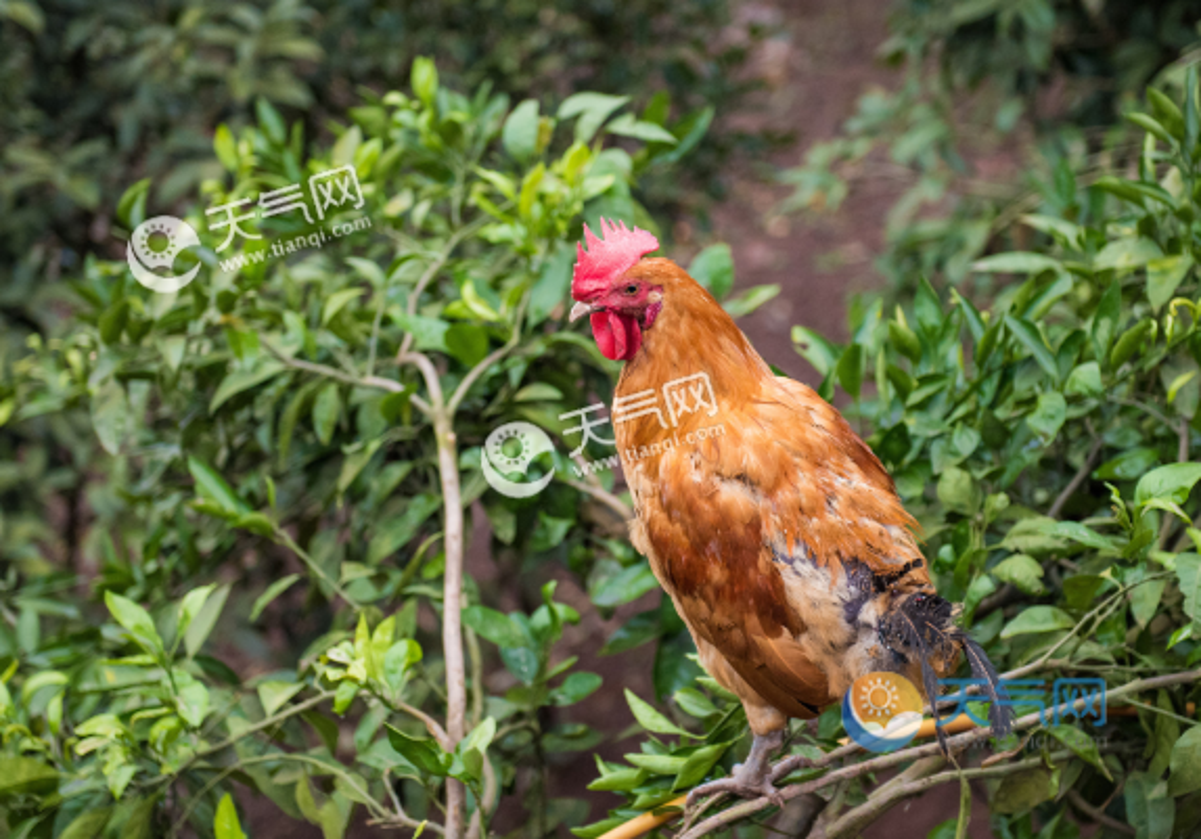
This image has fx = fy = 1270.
[request] Give me the range from the camera to the rooster at pixel <760, 509>. (in cm)
[reply] 85.4 cm or so.
[request] Give me the range from the camera to the point at <835, 469>. (in cm)
[reply] 86.6 cm or so.
[request] Give me the range from the camera to the point at <768, 469>. (in cm)
[reply] 85.0 cm or so.
[request] Give me the range from the camera to the point at <214, 423>. (in cm)
[reply] 118.4 cm or so.
[request] Give me the range from the camera to the point at <149, 358>. (in cm)
[reply] 111.7 cm or so.
